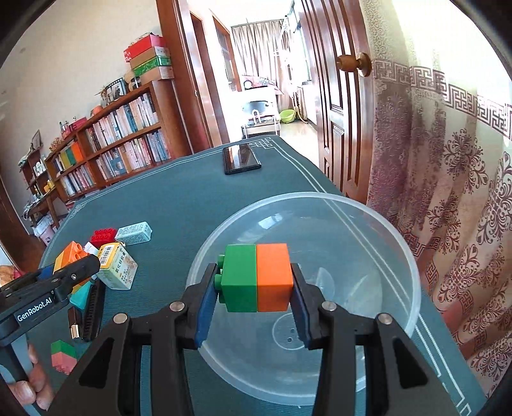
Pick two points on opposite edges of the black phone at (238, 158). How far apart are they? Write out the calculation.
Real size ≈ 7.4 cm
Opposite edges: (224, 161), (255, 155)
Size in pixels = sqrt((255 - 224)^2 + (161 - 155)^2) = 32 px
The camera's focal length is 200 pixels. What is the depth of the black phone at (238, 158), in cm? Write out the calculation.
Depth = focal length * real size / size in pixels = 200 * 7.4 / 32 = 46.2 cm
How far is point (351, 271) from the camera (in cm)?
18.8
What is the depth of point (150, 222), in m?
0.33
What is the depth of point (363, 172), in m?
0.56
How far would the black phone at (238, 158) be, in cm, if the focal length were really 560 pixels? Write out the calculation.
Depth = focal length * real size / size in pixels = 560 * 7.4 / 32 = 129.5 cm
